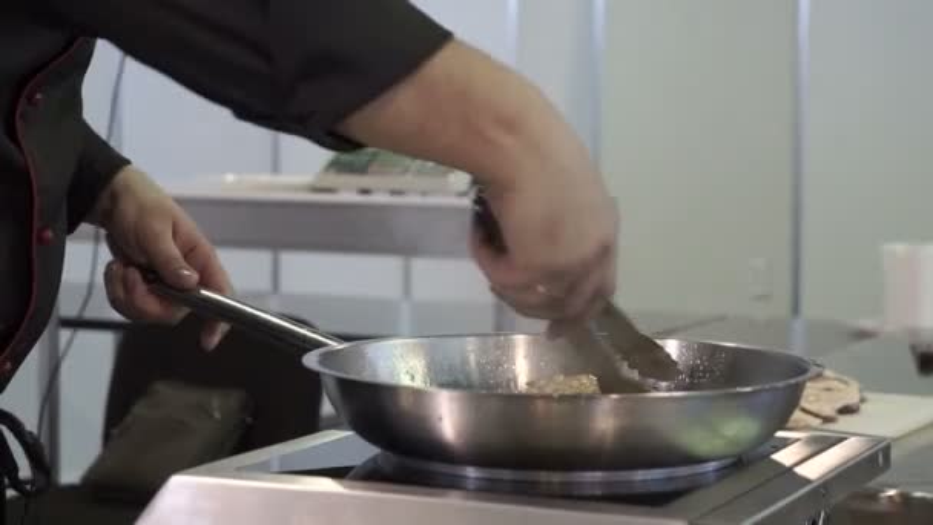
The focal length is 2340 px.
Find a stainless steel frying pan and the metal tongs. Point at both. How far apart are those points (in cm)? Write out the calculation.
Stainless steel frying pan: pixel (534, 425), depth ≈ 132.1 cm
Metal tongs: pixel (602, 335), depth ≈ 147.0 cm
Offset in the image plane ≈ 6.6 cm
Depth offset = 147.0 − 132.1 = 14.9 cm
Straight-line distance = √(offset in the image plane² + depth offset²) = √(6.6² + 14.9²) = 16.3 cm
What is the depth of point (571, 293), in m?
1.31
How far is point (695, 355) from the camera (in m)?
1.53
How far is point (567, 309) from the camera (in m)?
1.32
